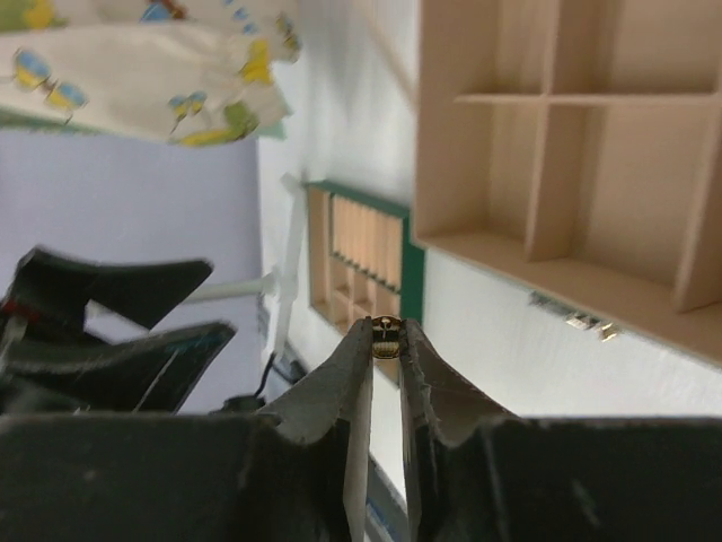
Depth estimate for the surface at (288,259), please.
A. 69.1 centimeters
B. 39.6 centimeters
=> A
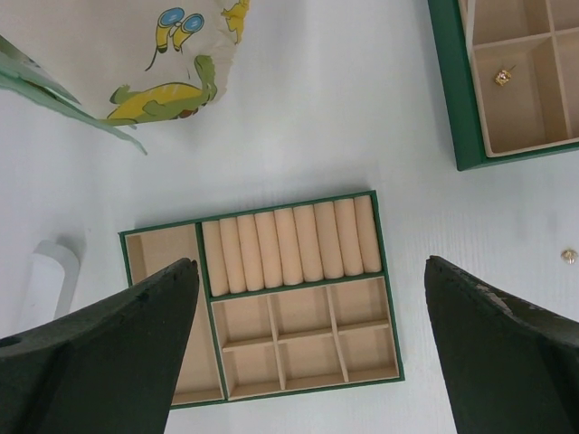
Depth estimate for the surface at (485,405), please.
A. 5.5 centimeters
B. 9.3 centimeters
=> B
